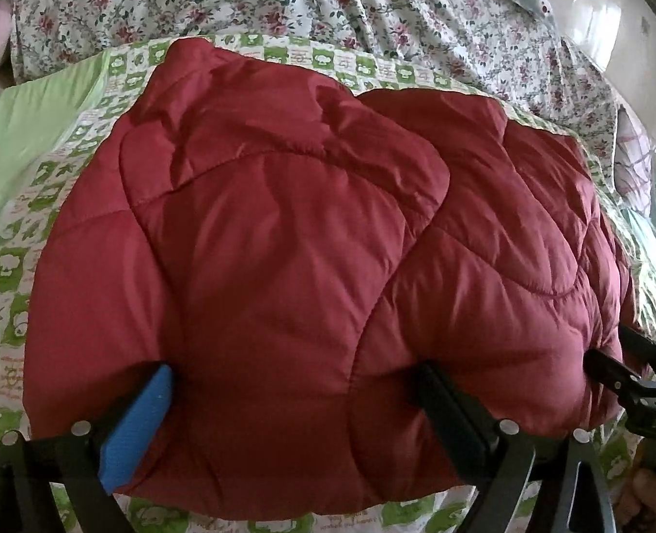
Operator: Next, the distance between pixel <216, 365> and pixel <109, 119>.
(A) 738 mm
(B) 2495 mm
(C) 1357 mm
(D) 402 mm
Robot: D
Operator: From pixel <455, 364>, how far is pixel <427, 449>?
(A) 35 mm
(B) 17 mm
Robot: A
Operator: Find the distance between pixel <334, 459> and the camera.
(A) 61 mm
(B) 89 mm
Robot: B
Operator: What's the z-distance of pixel <339, 188> from the camera?
(A) 614 mm
(B) 362 mm
(C) 213 mm
(D) 125 mm
Robot: D
Operator: Find which of pixel <124, 323> and pixel <109, 119> lies farther from the camera.
(A) pixel <124, 323>
(B) pixel <109, 119>
Robot: B
Operator: Need depth of pixel <427, 449> from the camera.
(A) 93 mm
(B) 191 mm
(C) 395 mm
Robot: A
